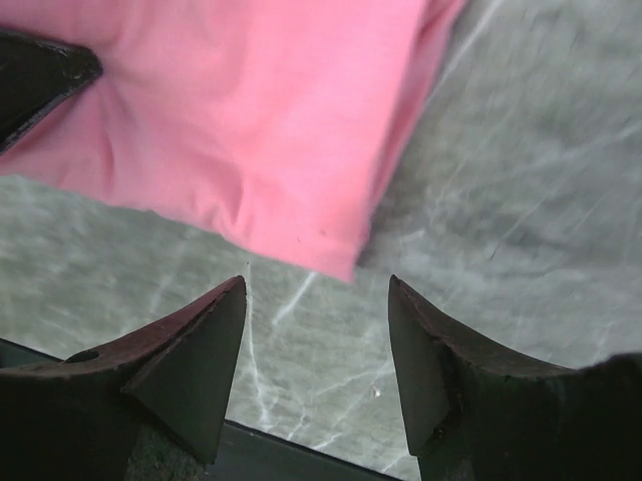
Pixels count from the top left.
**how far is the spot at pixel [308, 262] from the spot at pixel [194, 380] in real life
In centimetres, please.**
approximately 11.7 centimetres

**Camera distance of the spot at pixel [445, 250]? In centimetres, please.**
approximately 21.6 centimetres

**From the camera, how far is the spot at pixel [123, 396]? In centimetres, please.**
approximately 6.3 centimetres

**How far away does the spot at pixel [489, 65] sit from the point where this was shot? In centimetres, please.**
approximately 17.9 centimetres

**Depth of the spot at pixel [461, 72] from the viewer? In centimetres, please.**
approximately 18.3 centimetres

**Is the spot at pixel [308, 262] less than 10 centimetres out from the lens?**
no

